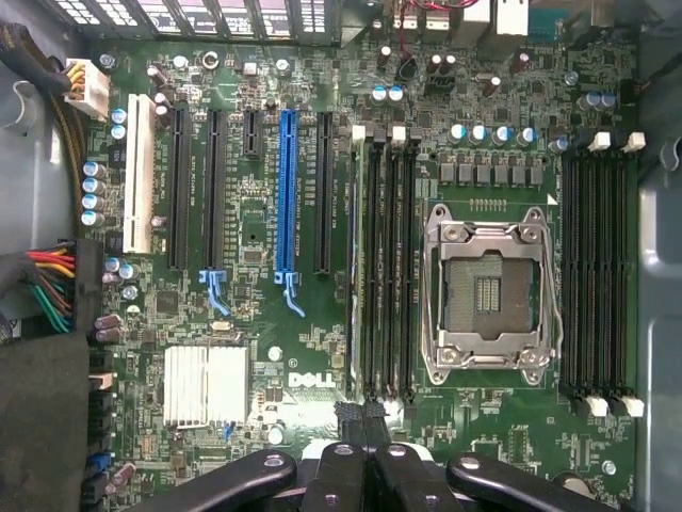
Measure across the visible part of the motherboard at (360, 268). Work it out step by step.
Physical span ~ 30.4 cm
Edges: (107, 271), (633, 266)
Span in the image = sqrt((633 - 107)**2 + (271 - 266)**2) = 526 px
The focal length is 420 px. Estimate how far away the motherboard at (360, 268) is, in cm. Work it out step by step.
Depth = focal length * physical span / span in the image = 420 * 30.4 / 526 = 24.3 cm
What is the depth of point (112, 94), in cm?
24.1
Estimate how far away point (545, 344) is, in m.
0.242
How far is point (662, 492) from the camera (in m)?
0.231
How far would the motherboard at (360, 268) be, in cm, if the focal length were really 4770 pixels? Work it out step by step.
Depth = focal length * physical span / span in the image = 4770 * 30.4 / 526 = 275.7 cm
